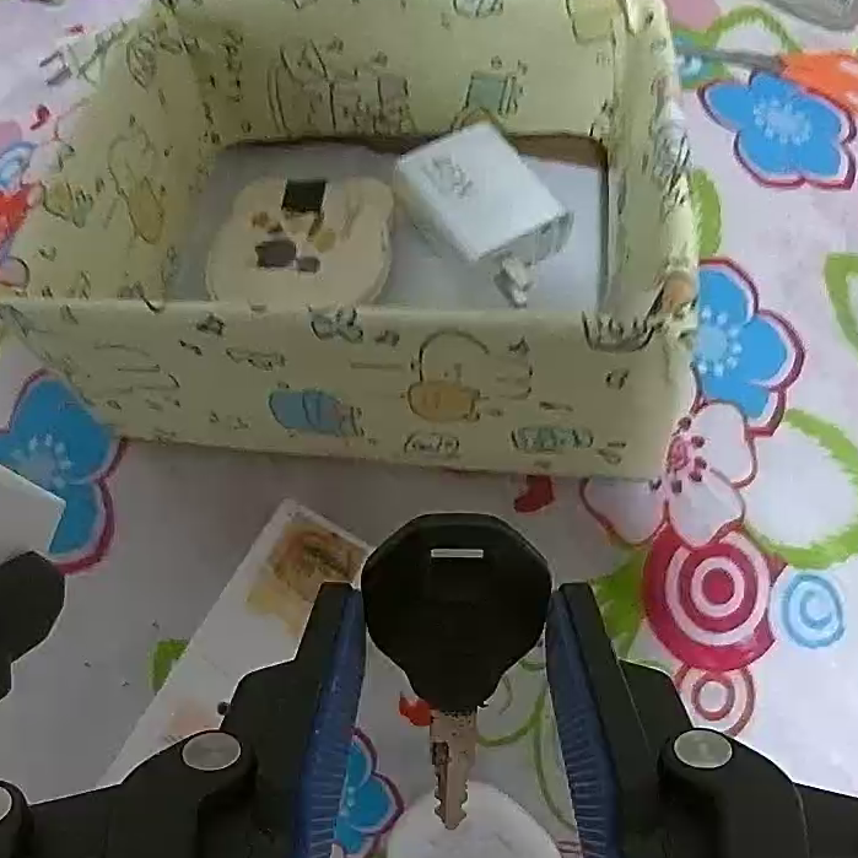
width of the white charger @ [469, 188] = 6.3 cm.
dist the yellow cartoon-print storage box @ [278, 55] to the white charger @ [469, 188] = 9.4 cm.
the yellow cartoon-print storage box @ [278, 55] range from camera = 26.8 cm.
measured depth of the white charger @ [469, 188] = 27.4 cm.
